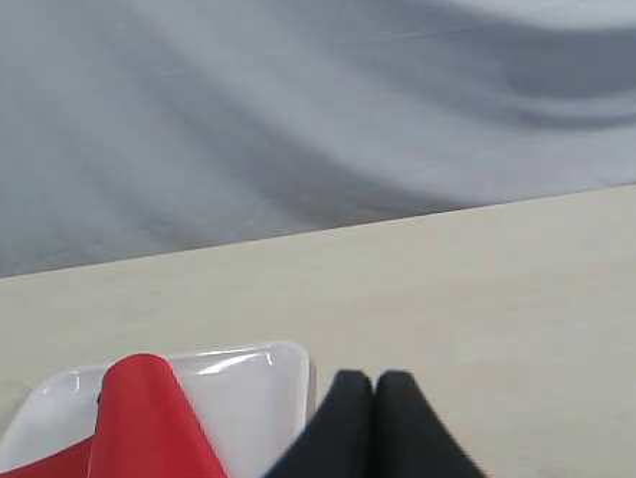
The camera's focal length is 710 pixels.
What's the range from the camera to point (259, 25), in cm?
69.8 centimetres
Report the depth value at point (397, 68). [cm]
71.8 centimetres
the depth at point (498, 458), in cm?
38.9 centimetres
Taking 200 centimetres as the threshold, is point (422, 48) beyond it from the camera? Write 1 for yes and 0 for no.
0
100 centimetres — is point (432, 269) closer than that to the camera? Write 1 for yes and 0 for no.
1
